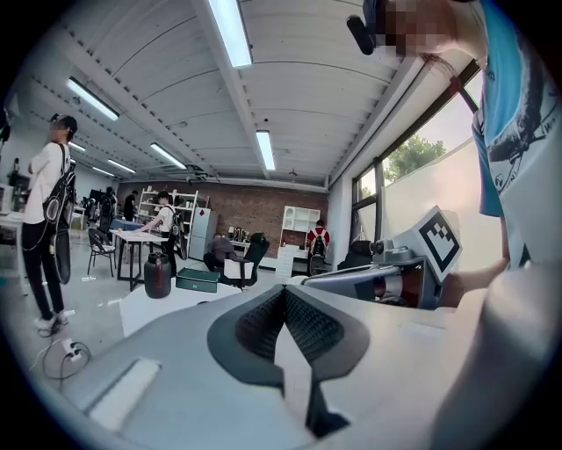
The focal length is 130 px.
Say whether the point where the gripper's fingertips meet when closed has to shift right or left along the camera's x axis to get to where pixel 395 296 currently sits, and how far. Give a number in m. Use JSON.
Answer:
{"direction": "right", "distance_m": 0.111}

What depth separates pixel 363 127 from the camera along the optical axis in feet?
5.362

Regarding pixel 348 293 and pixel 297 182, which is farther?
pixel 297 182

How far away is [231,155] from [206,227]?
2012mm

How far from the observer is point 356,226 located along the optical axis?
2.641 meters

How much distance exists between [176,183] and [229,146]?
314.9cm

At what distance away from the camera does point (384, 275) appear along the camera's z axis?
0.364 feet

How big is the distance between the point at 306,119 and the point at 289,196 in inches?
92.68

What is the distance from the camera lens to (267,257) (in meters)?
3.602

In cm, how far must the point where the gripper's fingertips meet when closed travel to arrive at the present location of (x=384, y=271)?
9.8

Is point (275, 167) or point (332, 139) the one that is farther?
point (275, 167)

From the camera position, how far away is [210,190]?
405.1cm

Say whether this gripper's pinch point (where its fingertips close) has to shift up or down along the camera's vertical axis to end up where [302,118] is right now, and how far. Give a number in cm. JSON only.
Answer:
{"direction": "up", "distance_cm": 168.9}

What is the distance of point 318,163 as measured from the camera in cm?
303.2

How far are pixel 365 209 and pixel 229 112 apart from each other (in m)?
3.025

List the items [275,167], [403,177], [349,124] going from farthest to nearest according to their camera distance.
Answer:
[275,167] > [349,124] > [403,177]

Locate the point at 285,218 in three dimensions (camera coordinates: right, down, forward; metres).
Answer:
(0.092, -0.110, 3.733)

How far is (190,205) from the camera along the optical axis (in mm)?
3526

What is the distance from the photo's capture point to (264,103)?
60.46 inches

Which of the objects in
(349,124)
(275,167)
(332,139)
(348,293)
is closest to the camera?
(348,293)

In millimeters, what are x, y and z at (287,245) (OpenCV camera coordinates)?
(144, 669, 3751)

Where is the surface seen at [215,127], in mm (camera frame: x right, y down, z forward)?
(-1272, -1796, 2058)

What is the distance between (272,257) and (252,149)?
2928 millimetres

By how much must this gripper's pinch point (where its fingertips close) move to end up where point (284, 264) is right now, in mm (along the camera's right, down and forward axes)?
(29, 1003, 3080)

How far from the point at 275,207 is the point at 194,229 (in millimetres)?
2429

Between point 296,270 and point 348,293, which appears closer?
point 348,293

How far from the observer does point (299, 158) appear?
2.929 metres
